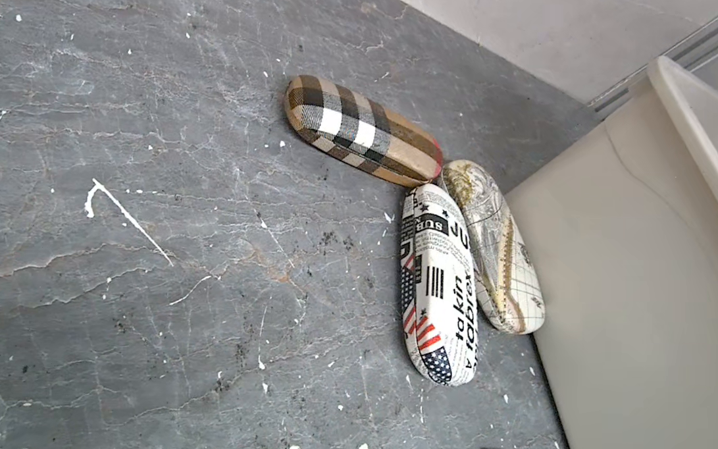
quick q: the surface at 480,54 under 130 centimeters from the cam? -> yes
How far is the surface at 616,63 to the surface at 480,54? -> 0.275 meters
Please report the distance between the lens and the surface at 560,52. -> 0.778 meters
